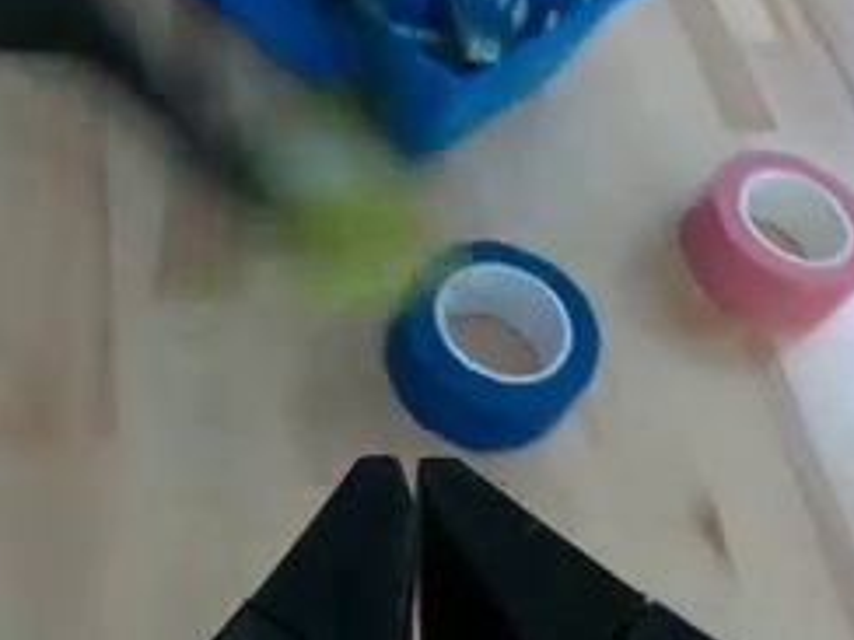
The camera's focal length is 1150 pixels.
How far away from the viewer does the blue tape roll at column 491, row 407 sit (centimeters)?
Answer: approximately 32.5 centimetres
Any idea how wide the blue tape roll at column 491, row 407 is (centimeters)?
Answer: approximately 5.3 centimetres
Do you know how wide the pink roll at column 778, row 229 is (centimeters)?
Answer: approximately 5.8 centimetres
what depth is the pink roll at column 778, row 229 at
In centimeters, please.
Answer: approximately 40.8 centimetres
